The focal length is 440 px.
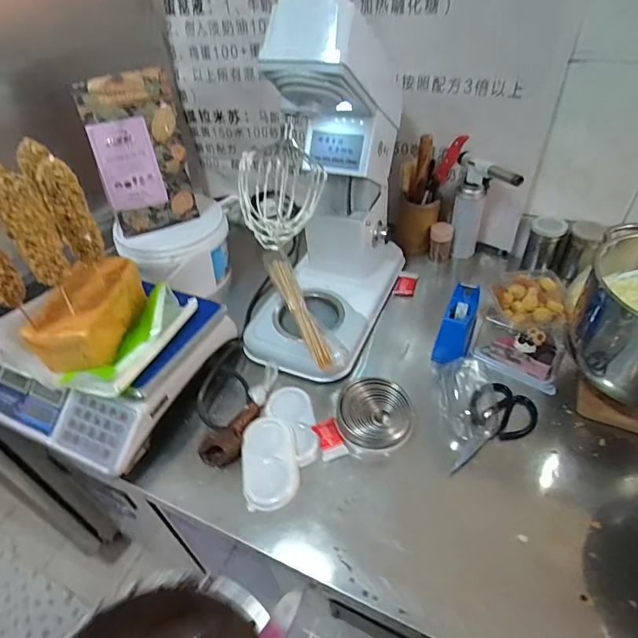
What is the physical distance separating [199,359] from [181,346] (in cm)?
4.6

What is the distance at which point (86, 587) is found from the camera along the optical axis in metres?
1.27

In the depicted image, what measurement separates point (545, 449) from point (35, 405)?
0.83 metres

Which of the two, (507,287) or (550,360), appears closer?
(550,360)

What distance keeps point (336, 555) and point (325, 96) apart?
644mm

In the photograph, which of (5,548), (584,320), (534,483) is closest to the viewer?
(534,483)

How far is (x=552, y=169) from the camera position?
89.5 centimetres

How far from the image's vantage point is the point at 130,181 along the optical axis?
0.83 m

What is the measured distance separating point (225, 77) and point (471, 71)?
53.6 centimetres

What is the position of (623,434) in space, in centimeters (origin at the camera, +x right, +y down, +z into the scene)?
(47.5, 18.1, 68.3)

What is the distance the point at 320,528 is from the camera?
610mm

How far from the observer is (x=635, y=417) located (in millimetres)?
667

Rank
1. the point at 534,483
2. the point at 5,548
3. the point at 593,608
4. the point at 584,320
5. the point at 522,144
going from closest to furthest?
the point at 593,608 < the point at 534,483 < the point at 584,320 < the point at 522,144 < the point at 5,548

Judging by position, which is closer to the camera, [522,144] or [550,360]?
[550,360]

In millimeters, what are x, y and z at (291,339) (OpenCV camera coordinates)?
(-52, 40, 832)

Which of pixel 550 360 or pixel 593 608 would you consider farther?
pixel 550 360

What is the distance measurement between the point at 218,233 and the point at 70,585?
3.727 feet

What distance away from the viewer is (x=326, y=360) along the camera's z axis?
2.457 feet

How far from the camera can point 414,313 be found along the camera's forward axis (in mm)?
1094

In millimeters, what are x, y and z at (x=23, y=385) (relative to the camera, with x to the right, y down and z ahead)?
(-508, 114, 752)

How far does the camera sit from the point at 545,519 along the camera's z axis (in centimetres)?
62.2

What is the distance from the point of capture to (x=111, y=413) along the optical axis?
0.67 meters

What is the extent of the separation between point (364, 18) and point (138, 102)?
44.9 centimetres
